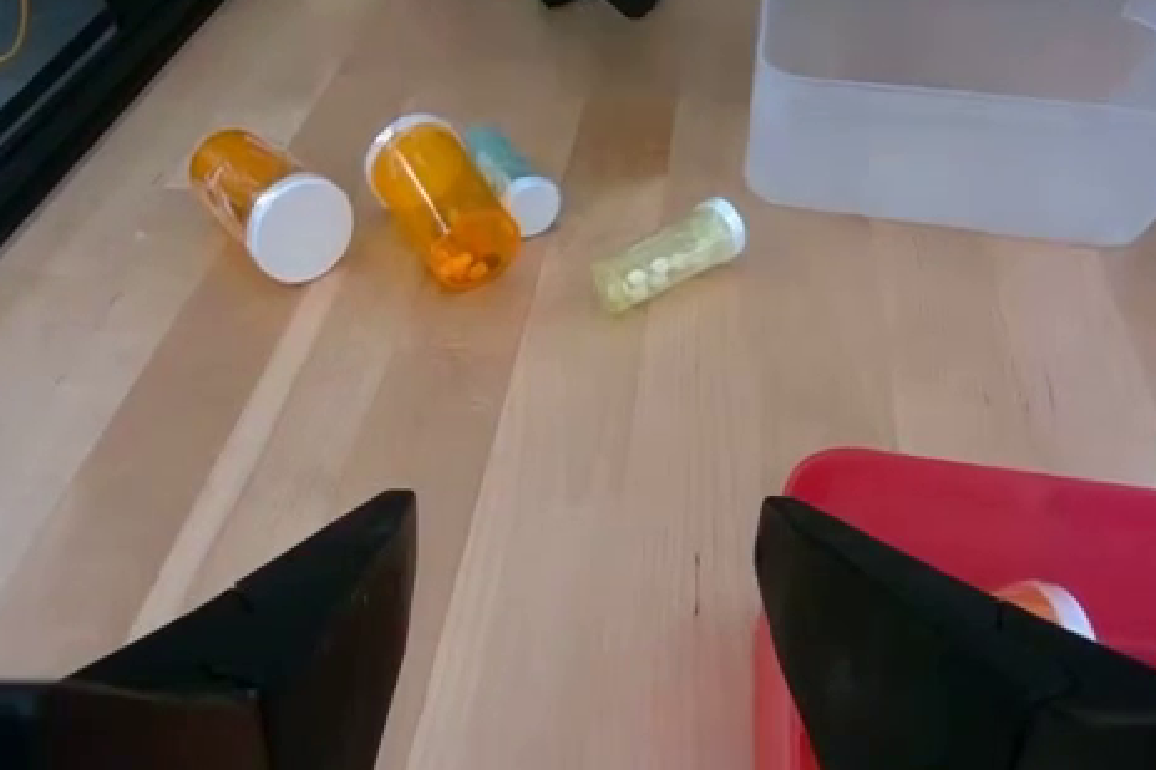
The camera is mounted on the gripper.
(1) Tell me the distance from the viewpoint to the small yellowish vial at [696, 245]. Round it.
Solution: 13 inches
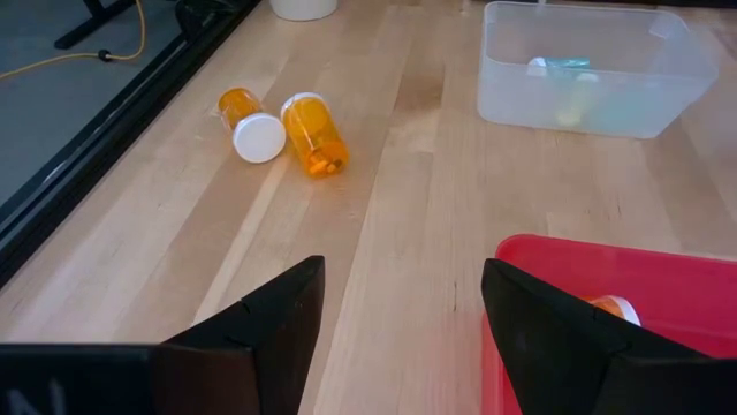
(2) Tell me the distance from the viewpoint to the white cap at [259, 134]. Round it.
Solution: 13 inches
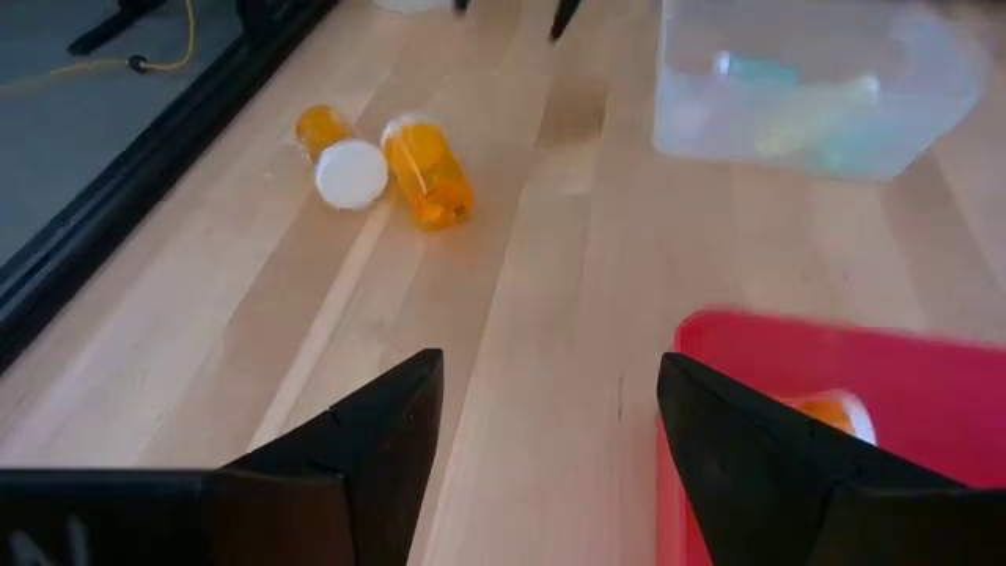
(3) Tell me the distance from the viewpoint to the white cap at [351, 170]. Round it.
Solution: 12 inches
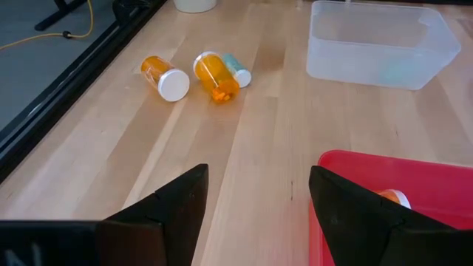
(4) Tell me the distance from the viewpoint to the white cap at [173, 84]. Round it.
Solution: 13 inches
